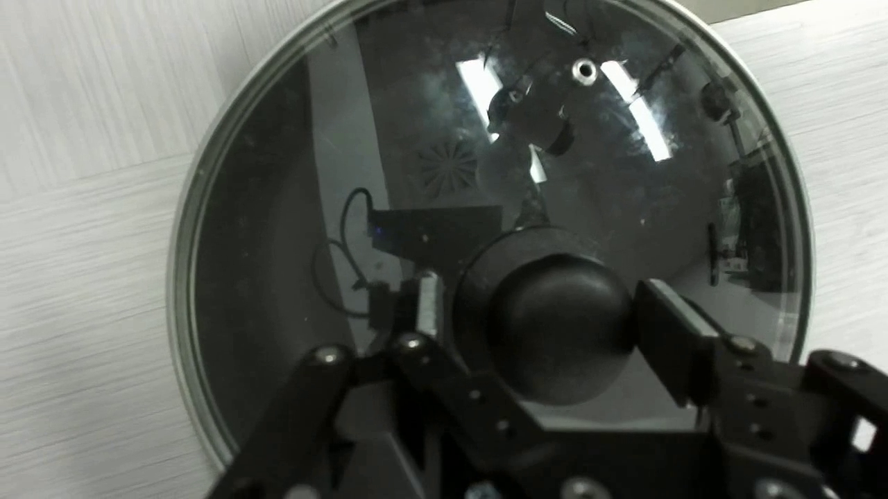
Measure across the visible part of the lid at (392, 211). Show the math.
True size ≈ 23.2 cm
Endpoints: (173, 251), (786, 141)
Apparent size = √((786 − 173)² + (251 − 141)²) = 623 px
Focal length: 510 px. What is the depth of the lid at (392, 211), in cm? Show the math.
Distance from the camera = focal length × true size / apparent size = 510 × 23.2 / 623 = 19.0 cm
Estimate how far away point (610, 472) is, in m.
0.083
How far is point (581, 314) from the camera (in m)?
0.150
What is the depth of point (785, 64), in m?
0.322
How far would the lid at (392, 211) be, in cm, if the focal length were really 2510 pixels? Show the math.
Distance from the camera = focal length × true size / apparent size = 2510 × 23.2 / 623 = 93.5 cm
